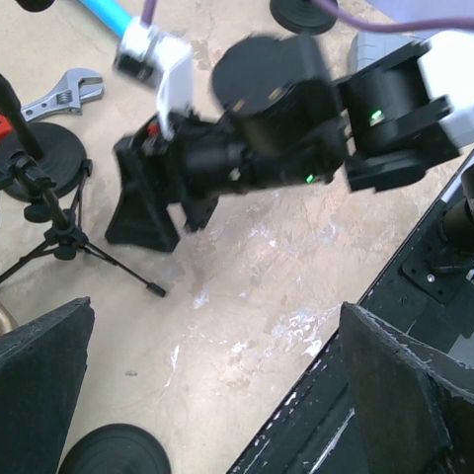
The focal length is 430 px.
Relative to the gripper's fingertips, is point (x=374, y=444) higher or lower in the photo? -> lower
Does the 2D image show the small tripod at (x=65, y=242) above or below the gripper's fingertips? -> above
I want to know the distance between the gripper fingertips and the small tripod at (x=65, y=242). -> ~32.3 cm
